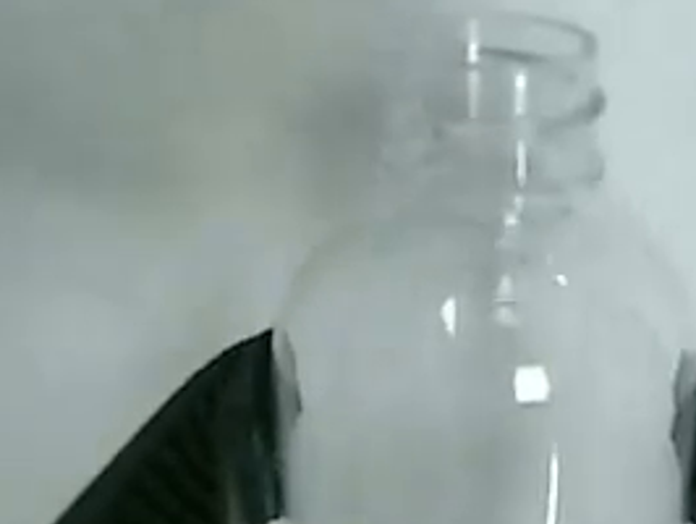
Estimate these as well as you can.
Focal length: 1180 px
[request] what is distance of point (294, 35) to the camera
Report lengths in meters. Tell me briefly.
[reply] 0.148 meters.
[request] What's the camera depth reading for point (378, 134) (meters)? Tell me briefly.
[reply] 0.151 meters from the camera.
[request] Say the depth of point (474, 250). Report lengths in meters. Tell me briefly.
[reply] Somewhere near 0.147 meters.
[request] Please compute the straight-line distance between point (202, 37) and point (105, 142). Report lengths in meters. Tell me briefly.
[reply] Roughly 0.019 meters.
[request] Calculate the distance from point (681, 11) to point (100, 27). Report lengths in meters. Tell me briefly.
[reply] About 0.072 meters, straight-line.
